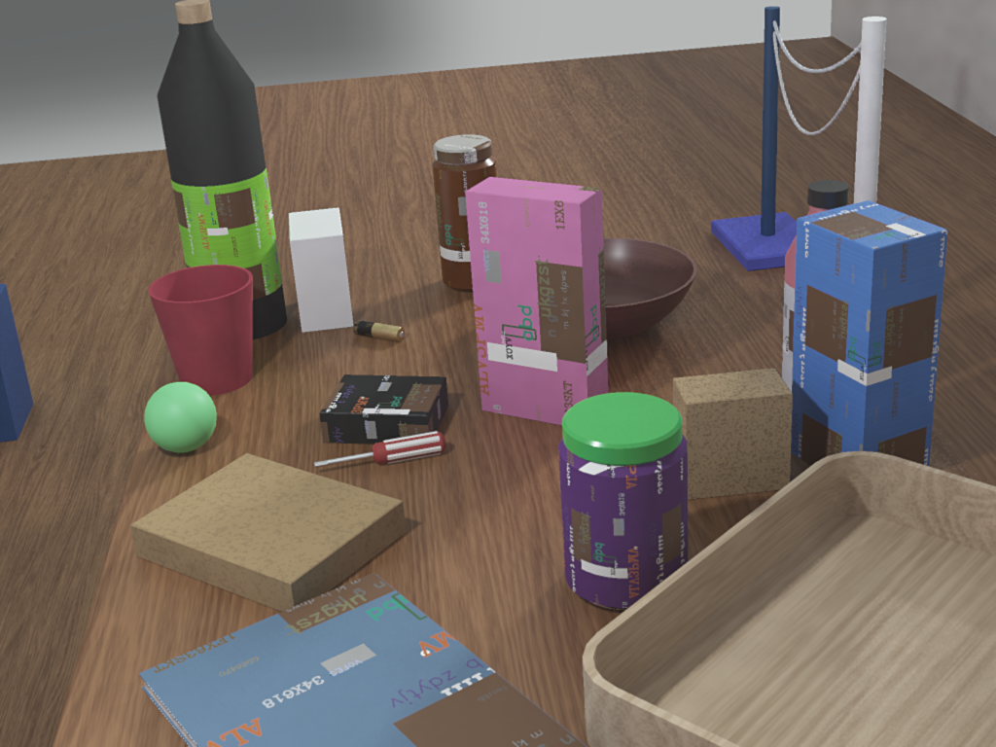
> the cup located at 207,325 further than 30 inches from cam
yes
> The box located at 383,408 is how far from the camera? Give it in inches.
about 43.6 inches
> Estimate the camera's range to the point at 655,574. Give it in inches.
about 34.2 inches
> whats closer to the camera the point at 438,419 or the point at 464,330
the point at 438,419
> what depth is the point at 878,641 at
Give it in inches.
about 32.8 inches
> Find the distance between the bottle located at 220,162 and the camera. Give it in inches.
about 49.0 inches
